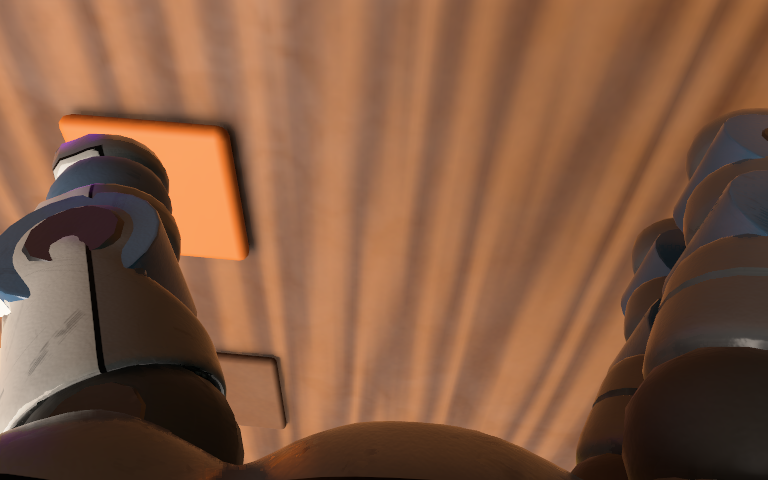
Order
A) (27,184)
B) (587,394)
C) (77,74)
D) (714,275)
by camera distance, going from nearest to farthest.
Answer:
(714,275) → (77,74) → (27,184) → (587,394)

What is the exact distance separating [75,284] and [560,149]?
0.641 feet

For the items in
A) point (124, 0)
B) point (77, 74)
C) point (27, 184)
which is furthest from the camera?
point (27, 184)

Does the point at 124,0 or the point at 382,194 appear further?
the point at 382,194

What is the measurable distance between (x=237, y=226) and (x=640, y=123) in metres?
0.198

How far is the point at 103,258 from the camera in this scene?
0.072 m

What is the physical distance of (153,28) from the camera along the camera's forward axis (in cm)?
18.8

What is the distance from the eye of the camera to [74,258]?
7.1 centimetres

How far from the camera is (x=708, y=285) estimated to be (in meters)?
0.059

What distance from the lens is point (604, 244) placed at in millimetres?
239

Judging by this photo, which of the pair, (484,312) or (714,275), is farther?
(484,312)

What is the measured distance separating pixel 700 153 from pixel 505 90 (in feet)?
0.357

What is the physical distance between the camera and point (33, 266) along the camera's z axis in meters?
0.070

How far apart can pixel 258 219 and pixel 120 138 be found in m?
0.142

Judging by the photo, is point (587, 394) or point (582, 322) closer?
point (582, 322)

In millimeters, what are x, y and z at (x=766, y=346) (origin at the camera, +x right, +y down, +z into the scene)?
(42, 12, 49)

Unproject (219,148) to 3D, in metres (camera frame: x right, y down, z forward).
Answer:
(-0.076, -0.042, 0.209)

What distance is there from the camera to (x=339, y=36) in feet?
0.605

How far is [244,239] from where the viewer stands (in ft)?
0.808

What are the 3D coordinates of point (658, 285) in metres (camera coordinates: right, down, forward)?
(0.060, 0.010, 0.100)

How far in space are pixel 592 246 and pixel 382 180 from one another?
11.7 cm

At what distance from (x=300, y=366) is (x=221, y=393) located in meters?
0.270

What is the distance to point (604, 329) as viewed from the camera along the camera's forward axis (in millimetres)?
279
